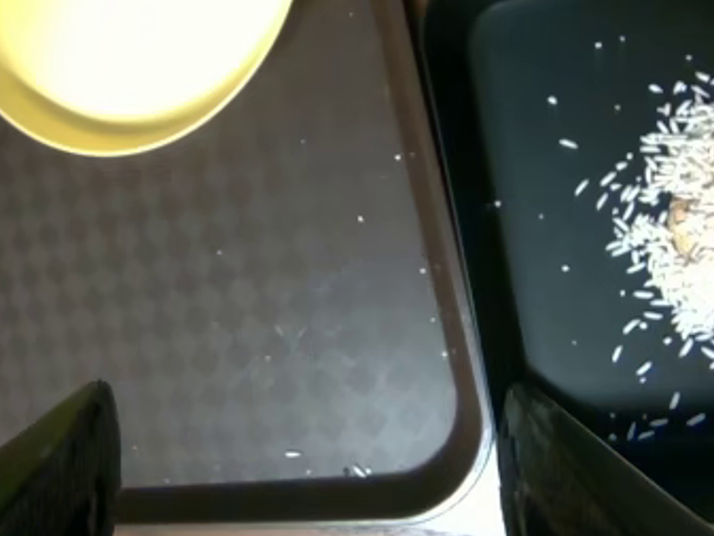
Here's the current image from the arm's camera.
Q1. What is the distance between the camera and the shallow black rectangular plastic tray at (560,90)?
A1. Looks like 244mm.

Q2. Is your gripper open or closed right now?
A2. Your gripper is open, with its two fingers spread well apart.

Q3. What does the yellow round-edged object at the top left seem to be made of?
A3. It looks like smooth plastic, though it could be another smooth, hard material.

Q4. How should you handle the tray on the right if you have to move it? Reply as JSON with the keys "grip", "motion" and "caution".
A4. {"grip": "hold it firmly by the rim", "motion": "keep it level and move slowly", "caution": "tilting or jolting it could spill the loose white grains"}

